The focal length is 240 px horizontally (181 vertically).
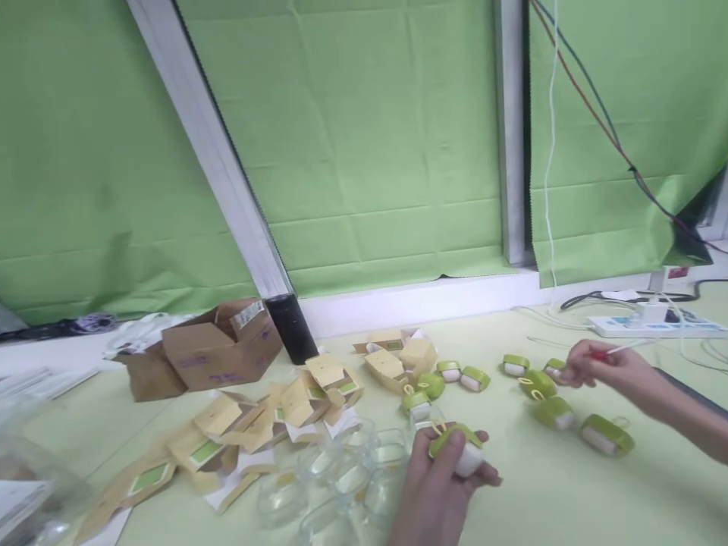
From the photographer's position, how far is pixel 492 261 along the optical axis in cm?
72.7

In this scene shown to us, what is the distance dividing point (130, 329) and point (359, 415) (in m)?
0.576

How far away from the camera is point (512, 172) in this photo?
0.618 meters

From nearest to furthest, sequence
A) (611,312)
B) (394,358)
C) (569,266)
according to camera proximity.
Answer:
(394,358) < (611,312) < (569,266)

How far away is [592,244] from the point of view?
676 millimetres

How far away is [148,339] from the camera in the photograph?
61.2 cm

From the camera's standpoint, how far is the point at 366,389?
489 mm

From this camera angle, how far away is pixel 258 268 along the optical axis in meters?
0.740

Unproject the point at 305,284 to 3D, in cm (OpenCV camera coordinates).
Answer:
(-18.0, 4.8, 80.3)

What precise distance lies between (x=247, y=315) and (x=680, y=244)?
120.6 centimetres

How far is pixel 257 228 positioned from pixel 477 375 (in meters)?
0.689

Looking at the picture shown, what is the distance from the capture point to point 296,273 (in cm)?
79.1

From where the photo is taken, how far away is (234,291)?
2.697ft

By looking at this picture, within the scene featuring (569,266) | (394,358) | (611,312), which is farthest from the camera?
(569,266)

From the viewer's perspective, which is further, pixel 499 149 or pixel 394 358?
pixel 499 149

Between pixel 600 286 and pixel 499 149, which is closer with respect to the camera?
pixel 499 149

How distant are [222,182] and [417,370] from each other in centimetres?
73.3

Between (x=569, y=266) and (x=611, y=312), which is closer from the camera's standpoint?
(x=611, y=312)

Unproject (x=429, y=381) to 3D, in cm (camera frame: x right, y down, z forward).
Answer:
(11.6, 25.1, 41.4)

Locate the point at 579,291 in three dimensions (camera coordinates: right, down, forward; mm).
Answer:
(681, 79, 684)

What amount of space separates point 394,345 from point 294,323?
246 millimetres

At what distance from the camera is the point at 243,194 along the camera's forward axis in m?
0.658

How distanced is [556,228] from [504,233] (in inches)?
6.95
